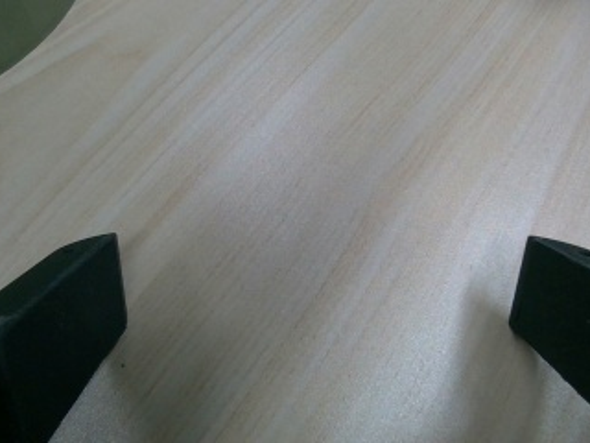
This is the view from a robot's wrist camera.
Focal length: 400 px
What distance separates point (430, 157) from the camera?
Point (430, 157) sits about 120 mm away.
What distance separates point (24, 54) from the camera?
Point (24, 54) sits about 134 mm away.
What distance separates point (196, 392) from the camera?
Point (196, 392) sits about 89 mm away.
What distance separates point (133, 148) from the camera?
Point (133, 148) sits about 118 mm away.
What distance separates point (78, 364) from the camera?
Point (78, 364) sits about 69 mm away.
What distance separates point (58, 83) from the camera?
Point (58, 83) sits about 129 mm away.
